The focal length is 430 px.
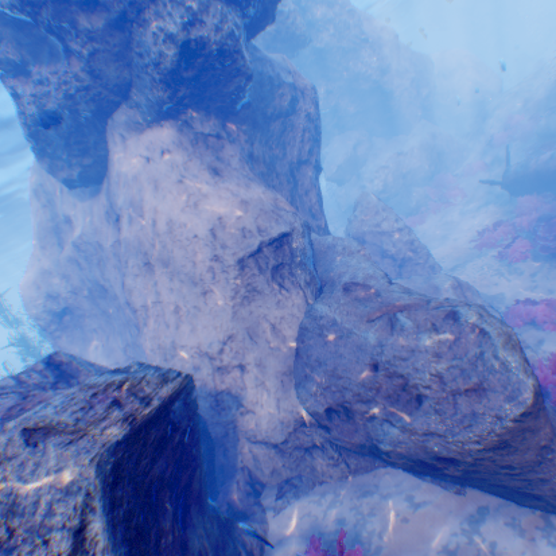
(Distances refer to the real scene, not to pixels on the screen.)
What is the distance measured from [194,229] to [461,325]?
5.26 m

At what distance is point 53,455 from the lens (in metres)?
3.99

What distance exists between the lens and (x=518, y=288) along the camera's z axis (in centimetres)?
1301

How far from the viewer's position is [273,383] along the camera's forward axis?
795cm

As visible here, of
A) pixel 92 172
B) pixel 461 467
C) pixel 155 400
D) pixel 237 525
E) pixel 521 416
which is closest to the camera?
pixel 155 400

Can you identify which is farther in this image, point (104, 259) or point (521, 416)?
point (104, 259)

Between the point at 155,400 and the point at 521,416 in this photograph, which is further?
the point at 521,416

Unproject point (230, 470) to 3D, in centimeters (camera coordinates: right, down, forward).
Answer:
(-85, 365, 842)

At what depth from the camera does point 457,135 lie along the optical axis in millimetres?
31580

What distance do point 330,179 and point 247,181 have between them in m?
15.4

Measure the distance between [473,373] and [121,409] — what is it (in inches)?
174

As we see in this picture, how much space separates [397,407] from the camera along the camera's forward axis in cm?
631

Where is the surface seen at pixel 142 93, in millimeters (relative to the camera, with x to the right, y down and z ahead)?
(-2763, -3835, 9229)

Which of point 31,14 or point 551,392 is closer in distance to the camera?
point 551,392

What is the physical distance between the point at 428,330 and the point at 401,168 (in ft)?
60.3

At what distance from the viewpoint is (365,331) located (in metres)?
7.08

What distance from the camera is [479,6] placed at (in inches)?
1963

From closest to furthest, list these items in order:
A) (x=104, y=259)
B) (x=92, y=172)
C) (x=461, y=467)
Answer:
(x=461, y=467) → (x=92, y=172) → (x=104, y=259)

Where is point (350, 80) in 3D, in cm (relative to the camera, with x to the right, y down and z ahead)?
(404, -1081, 2296)

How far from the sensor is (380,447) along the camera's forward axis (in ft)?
21.2

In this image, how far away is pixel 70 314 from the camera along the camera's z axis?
1410 cm

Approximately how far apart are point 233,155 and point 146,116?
6.56 feet

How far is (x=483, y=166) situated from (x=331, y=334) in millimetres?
20017
